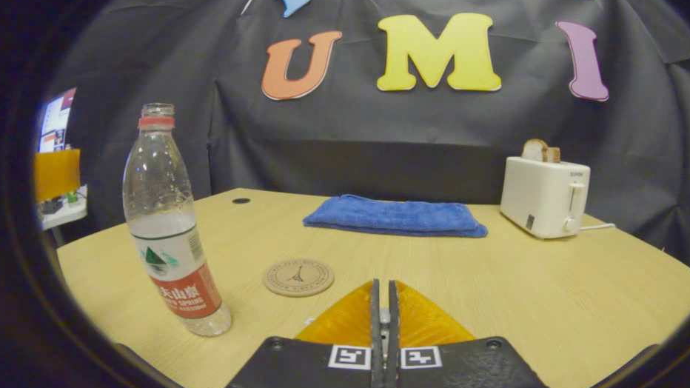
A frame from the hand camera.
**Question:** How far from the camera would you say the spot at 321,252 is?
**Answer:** 0.380 metres, roughly.

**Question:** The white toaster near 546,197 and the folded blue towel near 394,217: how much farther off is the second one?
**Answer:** It's 0.159 metres farther away.

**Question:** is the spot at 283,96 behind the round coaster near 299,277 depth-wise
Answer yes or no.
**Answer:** Yes.

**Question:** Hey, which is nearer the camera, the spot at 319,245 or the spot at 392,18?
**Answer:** The spot at 319,245, it seems.

